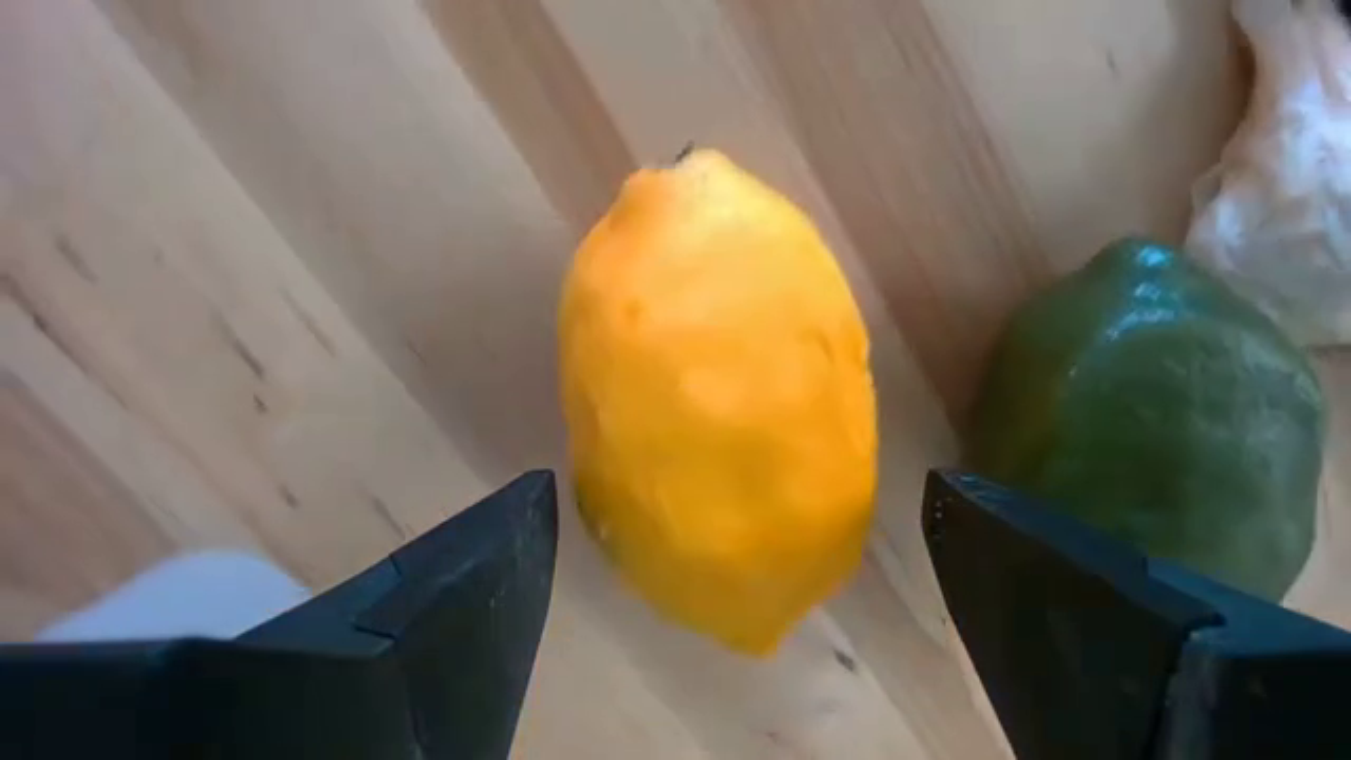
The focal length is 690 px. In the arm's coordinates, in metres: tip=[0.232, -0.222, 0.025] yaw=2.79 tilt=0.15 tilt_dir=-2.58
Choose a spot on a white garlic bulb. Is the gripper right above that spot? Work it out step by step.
White garlic bulb: pixel (1269, 235)
Spot straight below the gripper: (756, 497)
Offset right in the picture: about 0.093 m
Offset up in the picture: about 0.040 m
Picture right, in the arm's axes = (cos(yaw), sin(yaw)) = (cos(2.79), sin(2.79)) = (-0.939, 0.344)
Picture up, in the arm's axes = (-sin(yaw), cos(yaw)) = (-0.344, -0.939)
Move = offset right * picture right + offset up * picture up = 0.093 * (-0.939, 0.344) + 0.040 * (-0.344, -0.939) = (-0.101, -0.006) m
Target = tip + move = (0.232, -0.222) + (-0.101, -0.006) = (0.131, -0.228) m
Distance to move = sqrt((-0.101)^2 + (-0.006)^2) = 0.101 m
Lined up (within 0.02 m)? 0.101 >= 0.02, so no
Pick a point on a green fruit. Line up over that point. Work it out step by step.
Green fruit: pixel (1151, 419)
Spot straight below the gripper: (756, 497)
Offset right in the picture: about 0.063 m
Offset up in the picture: about 0.012 m
Picture right, in the arm's axes = (cos(yaw), sin(yaw)) = (cos(2.79), sin(2.79)) = (-0.939, 0.344)
Picture up, in the arm's axes = (-sin(yaw), cos(yaw)) = (-0.344, -0.939)
Move = offset right * picture right + offset up * picture up = 0.063 * (-0.939, 0.344) + 0.012 * (-0.344, -0.939) = (-0.063, 0.010) m
Target = tip + move = (0.232, -0.222) + (-0.063, 0.010) = (0.169, -0.212) m
Distance to move = sqrt((-0.063)^2 + 0.010^2) = 0.064 m
Lined up before the move (within 0.02 m)? 0.064 >= 0.02, so no
